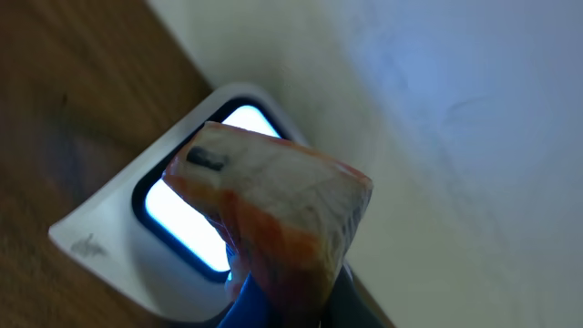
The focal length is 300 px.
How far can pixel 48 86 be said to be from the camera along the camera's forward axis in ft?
0.566

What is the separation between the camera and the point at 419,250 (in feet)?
0.863

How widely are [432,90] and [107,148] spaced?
201mm

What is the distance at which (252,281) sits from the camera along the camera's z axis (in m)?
0.069

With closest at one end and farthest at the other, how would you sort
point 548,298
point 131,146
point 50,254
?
point 50,254
point 131,146
point 548,298

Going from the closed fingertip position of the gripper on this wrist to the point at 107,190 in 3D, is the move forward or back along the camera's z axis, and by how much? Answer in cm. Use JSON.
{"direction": "forward", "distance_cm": 3.3}

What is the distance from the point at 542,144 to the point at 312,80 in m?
0.136

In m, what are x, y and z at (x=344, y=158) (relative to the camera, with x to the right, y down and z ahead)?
(0.044, -0.004, 0.231)

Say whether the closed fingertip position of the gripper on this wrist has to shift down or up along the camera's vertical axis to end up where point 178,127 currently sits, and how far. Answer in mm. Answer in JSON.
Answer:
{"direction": "up", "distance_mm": 52}

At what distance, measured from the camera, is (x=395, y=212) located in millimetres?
245

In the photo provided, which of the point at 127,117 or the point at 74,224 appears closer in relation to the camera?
the point at 74,224

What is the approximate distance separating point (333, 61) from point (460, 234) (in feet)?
0.541

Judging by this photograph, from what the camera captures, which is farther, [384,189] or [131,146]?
[384,189]

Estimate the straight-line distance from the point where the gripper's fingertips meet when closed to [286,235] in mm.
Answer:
35

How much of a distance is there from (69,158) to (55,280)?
68 millimetres

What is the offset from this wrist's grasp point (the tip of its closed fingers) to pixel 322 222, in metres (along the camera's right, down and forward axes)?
(0.008, -0.022, -0.030)

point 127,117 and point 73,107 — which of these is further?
point 127,117

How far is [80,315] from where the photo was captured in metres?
0.164

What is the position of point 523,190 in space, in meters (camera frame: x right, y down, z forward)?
(0.145, 0.018, 0.181)

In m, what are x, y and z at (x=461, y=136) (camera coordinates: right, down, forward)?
(0.104, -0.016, 0.176)

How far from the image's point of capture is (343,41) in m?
0.172

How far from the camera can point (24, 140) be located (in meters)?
0.161

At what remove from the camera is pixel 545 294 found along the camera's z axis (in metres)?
0.229

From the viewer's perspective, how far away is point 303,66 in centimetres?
19.6

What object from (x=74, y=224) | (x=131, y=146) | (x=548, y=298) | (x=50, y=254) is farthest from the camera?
(x=548, y=298)

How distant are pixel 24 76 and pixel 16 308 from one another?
0.124 meters
